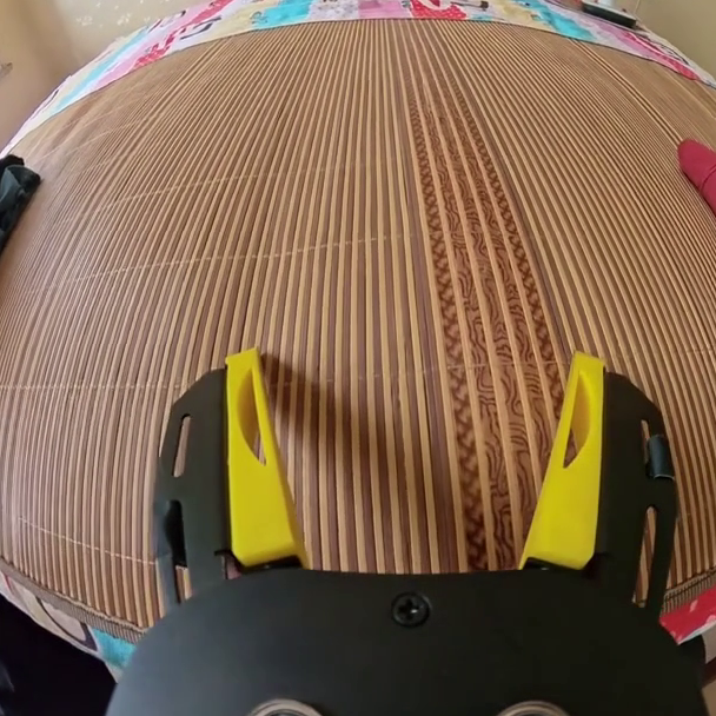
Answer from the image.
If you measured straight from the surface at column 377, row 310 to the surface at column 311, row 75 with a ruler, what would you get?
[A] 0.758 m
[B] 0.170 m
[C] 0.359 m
C
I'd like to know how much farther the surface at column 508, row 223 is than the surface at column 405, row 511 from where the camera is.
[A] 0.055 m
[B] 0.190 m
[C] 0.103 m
A
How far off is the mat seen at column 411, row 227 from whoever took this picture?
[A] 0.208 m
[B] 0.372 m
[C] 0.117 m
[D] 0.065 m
A
